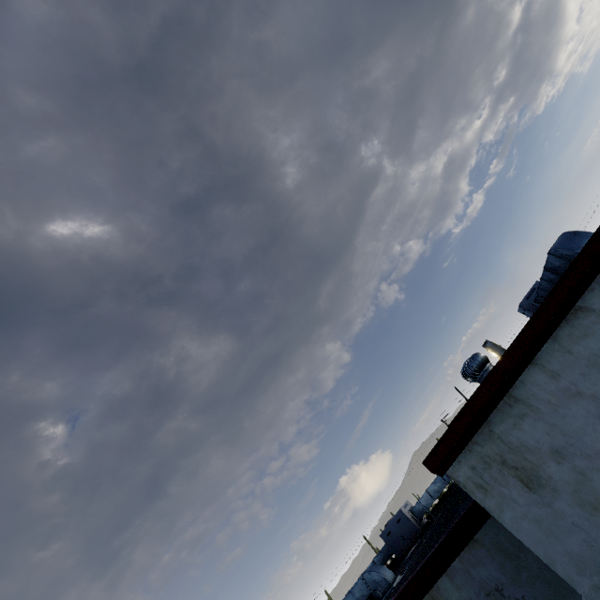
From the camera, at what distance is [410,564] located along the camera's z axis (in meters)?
8.10

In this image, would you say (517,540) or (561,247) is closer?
(517,540)

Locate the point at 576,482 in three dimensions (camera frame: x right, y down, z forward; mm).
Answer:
(2856, 1886, 3104)

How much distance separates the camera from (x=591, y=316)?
3289mm

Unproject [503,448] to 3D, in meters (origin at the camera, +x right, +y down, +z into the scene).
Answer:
(2.37, 1.73, 3.49)

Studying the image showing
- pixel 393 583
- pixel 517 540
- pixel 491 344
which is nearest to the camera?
pixel 517 540

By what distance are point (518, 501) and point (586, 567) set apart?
67 cm

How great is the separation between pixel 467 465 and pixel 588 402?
1.45 metres

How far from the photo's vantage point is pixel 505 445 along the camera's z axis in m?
3.48

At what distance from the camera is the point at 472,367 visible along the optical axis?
18.6ft

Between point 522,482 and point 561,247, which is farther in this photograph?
point 561,247

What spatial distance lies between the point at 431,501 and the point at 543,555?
30.8 ft

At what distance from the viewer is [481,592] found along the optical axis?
4.55m

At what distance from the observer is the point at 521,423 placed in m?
3.44

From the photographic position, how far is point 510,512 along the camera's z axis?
3.34 meters

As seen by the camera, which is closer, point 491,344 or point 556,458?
point 556,458

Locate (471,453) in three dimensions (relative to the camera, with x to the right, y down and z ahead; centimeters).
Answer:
(208, 187, 365)

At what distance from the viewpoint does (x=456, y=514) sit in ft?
22.9

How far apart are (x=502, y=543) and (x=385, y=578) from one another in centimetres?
515

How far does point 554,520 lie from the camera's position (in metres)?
3.14

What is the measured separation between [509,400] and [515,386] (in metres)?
0.18

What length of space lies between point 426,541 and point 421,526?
2934 millimetres

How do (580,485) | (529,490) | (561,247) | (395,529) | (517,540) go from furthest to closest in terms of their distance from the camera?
(395,529), (561,247), (517,540), (529,490), (580,485)
